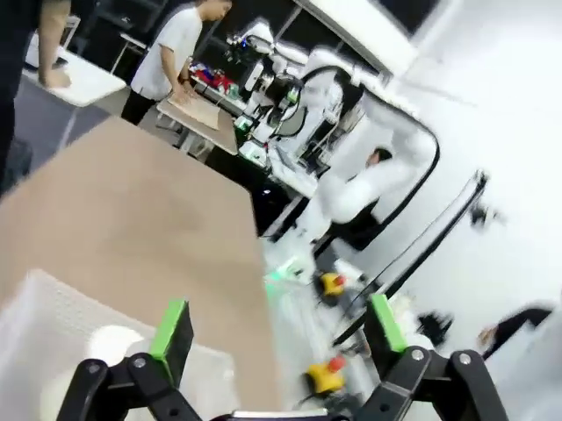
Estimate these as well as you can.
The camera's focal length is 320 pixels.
**Question:** Between the surface at (243, 212) and the surface at (471, 86), which is further from where the shot was taken?
**Answer:** surface at (471, 86)

**Question:** Which one is more distant from the lens: the surface at (251, 225) or the surface at (34, 96)?
**Answer:** surface at (34, 96)

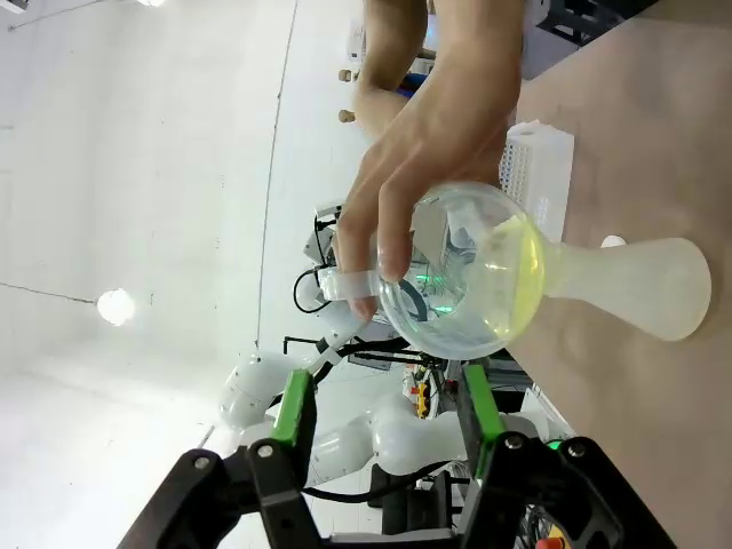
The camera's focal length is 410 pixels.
**Question:** Between the surface at (294, 21) and the surface at (610, 61), which is further from where the shot was taken?
**Answer:** surface at (294, 21)

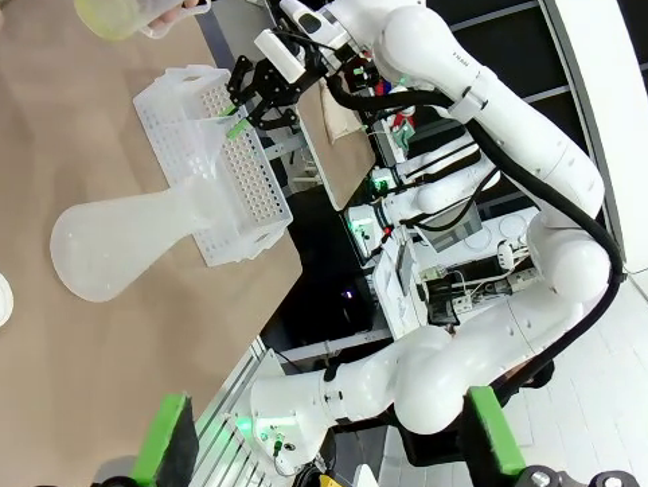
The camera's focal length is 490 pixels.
**Question:** Between the surface at (3, 137) and the surface at (239, 6), which is further from where the shot was taken?
**Answer:** surface at (239, 6)

